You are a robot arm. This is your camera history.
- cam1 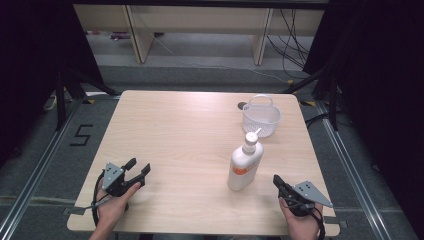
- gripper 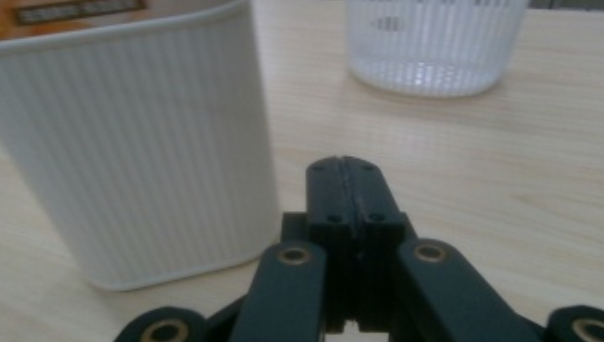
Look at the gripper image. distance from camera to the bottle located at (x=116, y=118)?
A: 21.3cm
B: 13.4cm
B: 13.4cm

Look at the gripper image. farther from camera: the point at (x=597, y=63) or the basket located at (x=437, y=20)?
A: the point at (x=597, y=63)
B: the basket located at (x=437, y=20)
A: the point at (x=597, y=63)

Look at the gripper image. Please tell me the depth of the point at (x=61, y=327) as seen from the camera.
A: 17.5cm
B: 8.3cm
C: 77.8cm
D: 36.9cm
A: 17.5cm

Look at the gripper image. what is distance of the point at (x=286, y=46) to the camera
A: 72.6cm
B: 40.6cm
B: 40.6cm

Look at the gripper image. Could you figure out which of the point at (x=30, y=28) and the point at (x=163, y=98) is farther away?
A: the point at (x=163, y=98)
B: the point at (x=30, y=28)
A: the point at (x=163, y=98)

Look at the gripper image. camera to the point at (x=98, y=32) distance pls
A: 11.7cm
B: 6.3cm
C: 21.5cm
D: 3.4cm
A: 11.7cm

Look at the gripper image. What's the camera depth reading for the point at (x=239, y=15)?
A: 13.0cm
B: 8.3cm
A: 13.0cm

